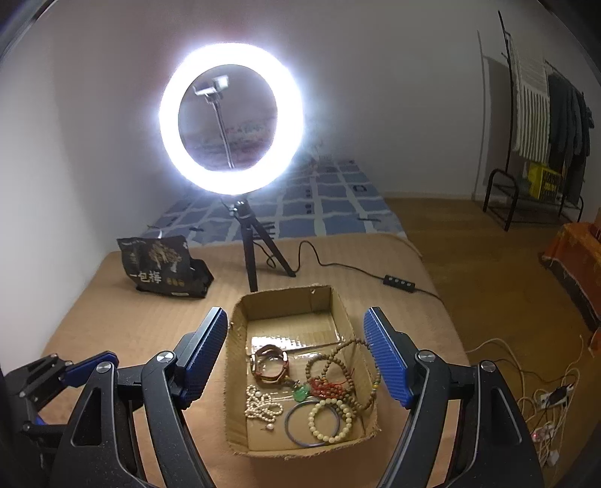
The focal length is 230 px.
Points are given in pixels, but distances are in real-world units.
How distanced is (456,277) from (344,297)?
799mm

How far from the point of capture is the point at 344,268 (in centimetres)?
51.6

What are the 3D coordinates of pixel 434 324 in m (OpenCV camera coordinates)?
(0.257, 0.139, 0.355)

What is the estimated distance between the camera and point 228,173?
364 mm

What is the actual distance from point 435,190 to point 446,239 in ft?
2.152

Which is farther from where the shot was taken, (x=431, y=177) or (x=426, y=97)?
(x=431, y=177)

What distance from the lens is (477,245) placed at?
105.8cm

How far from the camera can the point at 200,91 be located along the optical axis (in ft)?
0.928

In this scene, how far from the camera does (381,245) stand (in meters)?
0.579

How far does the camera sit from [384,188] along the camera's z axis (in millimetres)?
1630

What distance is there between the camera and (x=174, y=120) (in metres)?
0.317

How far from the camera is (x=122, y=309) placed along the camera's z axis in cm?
44.1

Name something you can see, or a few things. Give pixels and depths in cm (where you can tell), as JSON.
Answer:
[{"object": "lit ring light", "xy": [231, 120]}, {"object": "long wooden bead necklace", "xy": [338, 363]}, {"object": "blue bangle", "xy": [297, 432]}, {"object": "cream bead bracelet", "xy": [331, 420]}, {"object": "open cardboard box", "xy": [240, 379], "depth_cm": 28.7}, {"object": "black tripod", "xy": [250, 255], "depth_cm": 43.0}]

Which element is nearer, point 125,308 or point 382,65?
point 125,308

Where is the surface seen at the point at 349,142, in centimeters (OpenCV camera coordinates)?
(37.4, -73.6, 144.8)

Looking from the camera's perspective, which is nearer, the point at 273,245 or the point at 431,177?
the point at 273,245

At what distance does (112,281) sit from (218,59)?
2.143 ft

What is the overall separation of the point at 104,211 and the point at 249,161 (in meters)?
0.680
